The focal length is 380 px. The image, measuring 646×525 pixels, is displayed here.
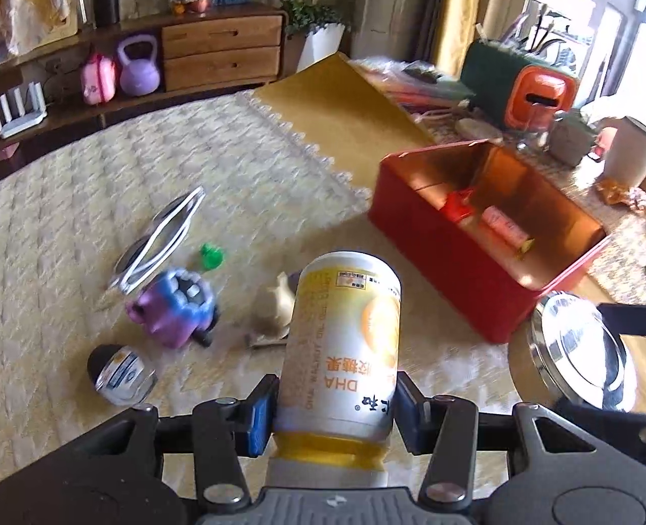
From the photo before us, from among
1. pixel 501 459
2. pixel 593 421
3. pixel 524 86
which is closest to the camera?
pixel 593 421

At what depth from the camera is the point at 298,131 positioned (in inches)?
19.22

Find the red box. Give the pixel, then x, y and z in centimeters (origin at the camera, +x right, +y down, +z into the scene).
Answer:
(440, 247), at (9.3, -1.3, 29.3)

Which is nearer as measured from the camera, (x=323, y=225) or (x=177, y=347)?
(x=177, y=347)

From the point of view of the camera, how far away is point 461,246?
0.896 feet

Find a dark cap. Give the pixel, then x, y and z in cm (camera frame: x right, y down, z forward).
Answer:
[104,361], at (-14.8, 6.4, 21.9)

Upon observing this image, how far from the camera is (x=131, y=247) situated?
30.3 cm

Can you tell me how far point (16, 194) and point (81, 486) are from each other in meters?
0.486

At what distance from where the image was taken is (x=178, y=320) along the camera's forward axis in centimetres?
22.2

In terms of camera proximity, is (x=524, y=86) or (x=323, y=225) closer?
(x=323, y=225)

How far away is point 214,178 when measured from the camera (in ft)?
1.301

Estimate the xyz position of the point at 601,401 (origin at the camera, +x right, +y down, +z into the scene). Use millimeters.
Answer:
(121, 58, 124)

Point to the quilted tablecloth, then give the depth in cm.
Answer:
(35, 257), 29.7 cm

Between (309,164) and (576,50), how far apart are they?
2.284m

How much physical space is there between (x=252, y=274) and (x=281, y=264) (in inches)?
1.06

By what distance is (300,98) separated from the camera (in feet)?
1.847

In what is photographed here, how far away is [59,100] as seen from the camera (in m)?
1.362

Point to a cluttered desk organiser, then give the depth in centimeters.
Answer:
[521,85], 51.5 centimeters

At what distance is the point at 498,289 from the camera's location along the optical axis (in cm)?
25.3

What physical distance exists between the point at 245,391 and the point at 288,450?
0.132 meters

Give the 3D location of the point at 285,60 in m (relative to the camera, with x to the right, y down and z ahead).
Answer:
(-0.176, -0.930, 1.562)
